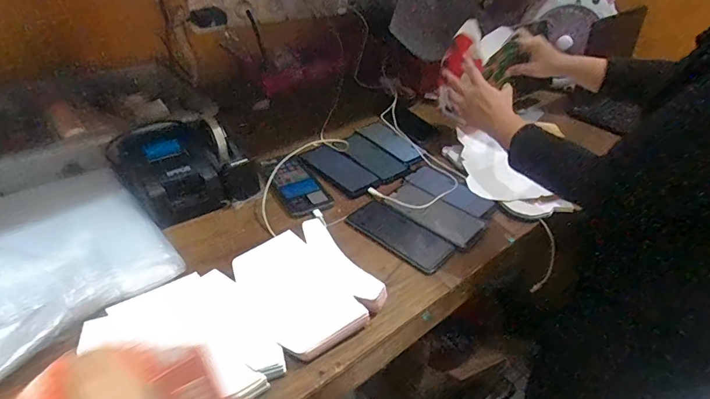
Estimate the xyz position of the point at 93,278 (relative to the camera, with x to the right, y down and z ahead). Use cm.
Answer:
(-31.5, 9.6, 52.0)

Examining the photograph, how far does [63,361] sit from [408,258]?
0.47 m

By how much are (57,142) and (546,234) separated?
79.5 cm

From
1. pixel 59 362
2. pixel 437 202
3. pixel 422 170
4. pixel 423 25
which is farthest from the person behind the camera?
pixel 423 25

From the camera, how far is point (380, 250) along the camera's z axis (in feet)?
2.14

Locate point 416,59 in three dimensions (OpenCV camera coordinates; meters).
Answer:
(0.134, -0.307, 0.943)

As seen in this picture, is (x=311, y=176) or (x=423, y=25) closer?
(x=311, y=176)

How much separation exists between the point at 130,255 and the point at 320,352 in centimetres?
29.3

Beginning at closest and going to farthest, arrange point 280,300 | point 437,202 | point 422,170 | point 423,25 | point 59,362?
point 59,362 → point 280,300 → point 437,202 → point 422,170 → point 423,25

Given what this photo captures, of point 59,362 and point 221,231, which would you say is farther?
point 221,231

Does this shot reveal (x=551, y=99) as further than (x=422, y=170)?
Yes

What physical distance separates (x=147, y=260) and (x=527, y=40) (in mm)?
751

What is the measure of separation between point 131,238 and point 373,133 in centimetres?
49.4

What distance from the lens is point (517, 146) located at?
2.084 feet

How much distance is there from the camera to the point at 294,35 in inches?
35.19

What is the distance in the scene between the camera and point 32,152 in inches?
24.93

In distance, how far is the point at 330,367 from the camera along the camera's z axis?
488 millimetres

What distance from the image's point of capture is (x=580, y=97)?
2.896 feet

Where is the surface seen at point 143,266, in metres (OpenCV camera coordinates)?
(-0.277, 0.087, 0.565)

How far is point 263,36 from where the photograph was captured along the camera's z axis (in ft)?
2.87

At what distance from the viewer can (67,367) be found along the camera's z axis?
9.23 inches

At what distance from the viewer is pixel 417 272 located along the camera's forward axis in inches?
24.49

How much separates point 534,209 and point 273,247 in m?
0.44
